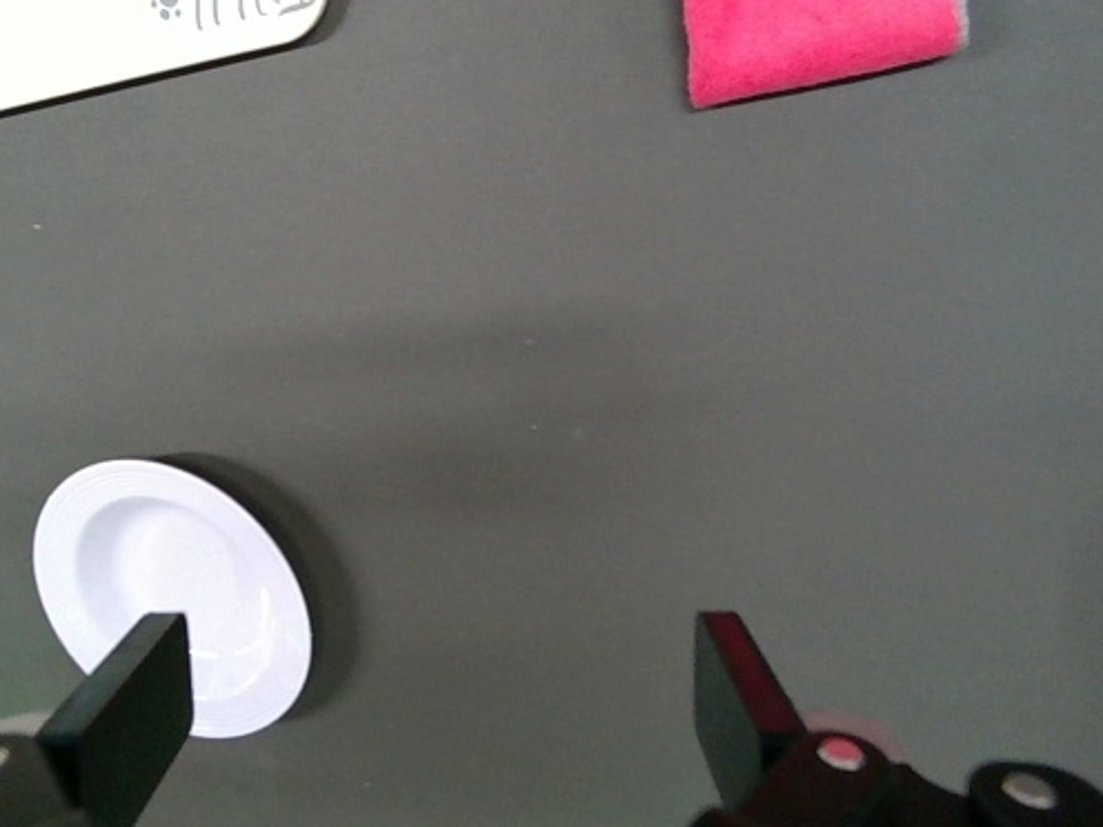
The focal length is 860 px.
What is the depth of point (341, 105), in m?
0.486
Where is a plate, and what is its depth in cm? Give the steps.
Location: (136, 536)
Endpoints: (41, 515), (308, 671)
Apparent size = √((308 - 41)² + (671 - 515)²) = 309 px
Actual size ≈ 21.8 cm
Depth = focal length · actual size / apparent size = 860 · 21.8 / 309 = 60.7 cm
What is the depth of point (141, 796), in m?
0.129
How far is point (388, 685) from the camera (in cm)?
60.5
